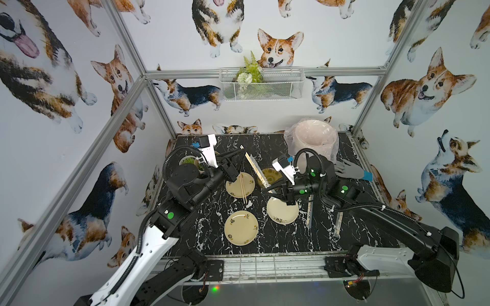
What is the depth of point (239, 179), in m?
1.005
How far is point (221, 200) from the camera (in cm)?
95.5
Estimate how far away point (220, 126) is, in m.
1.262
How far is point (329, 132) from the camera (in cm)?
93.1
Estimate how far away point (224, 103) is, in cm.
112.5
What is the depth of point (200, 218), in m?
0.896
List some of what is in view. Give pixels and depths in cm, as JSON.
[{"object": "cream plate", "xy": [240, 226], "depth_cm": 85.7}]
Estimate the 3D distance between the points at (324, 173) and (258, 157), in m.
0.630
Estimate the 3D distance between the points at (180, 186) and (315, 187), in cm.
37.9
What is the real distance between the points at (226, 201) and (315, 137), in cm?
55.4
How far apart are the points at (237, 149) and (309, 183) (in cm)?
24.4
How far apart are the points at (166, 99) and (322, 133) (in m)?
0.868
